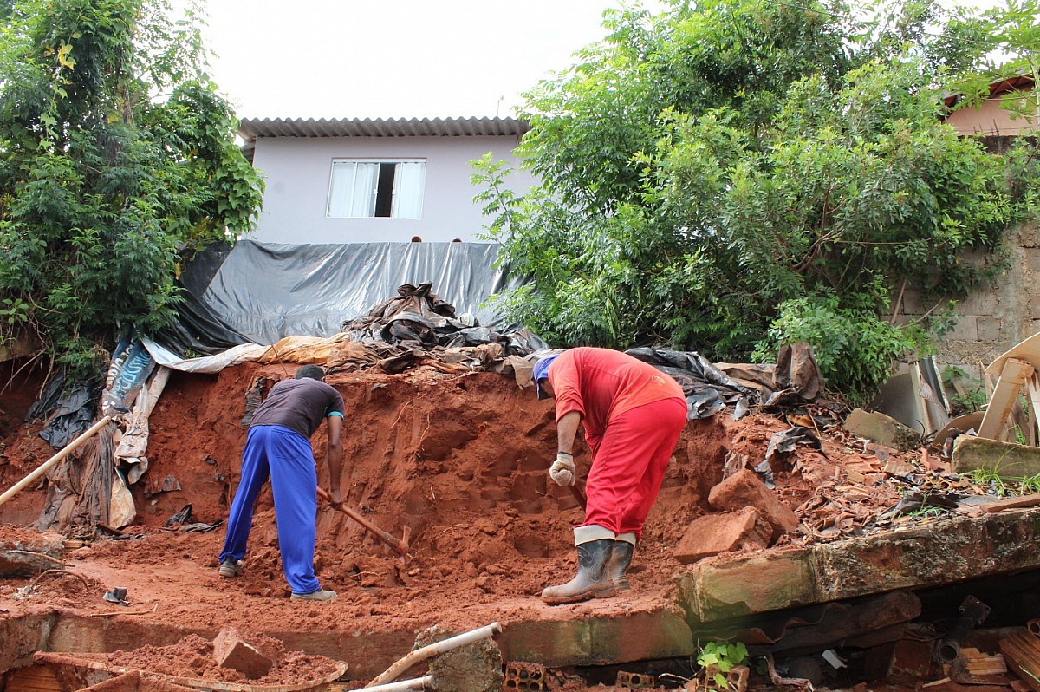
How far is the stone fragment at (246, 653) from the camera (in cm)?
342.0
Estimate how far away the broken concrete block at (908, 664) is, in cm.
361.7
